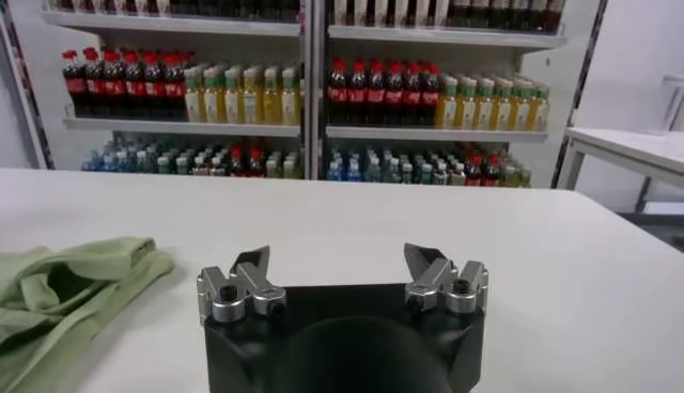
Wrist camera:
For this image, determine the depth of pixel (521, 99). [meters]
Approximately 1.31 meters.
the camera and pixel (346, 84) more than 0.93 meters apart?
yes
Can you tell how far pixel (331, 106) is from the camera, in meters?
I'd estimate 1.32 meters.
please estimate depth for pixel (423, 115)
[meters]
That's 1.36 meters.
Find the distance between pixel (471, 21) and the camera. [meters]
Roughly 1.27 meters.
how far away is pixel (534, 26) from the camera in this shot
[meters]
It's about 1.28 meters away.
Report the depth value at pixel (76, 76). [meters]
Roughly 1.25 meters from the viewpoint.
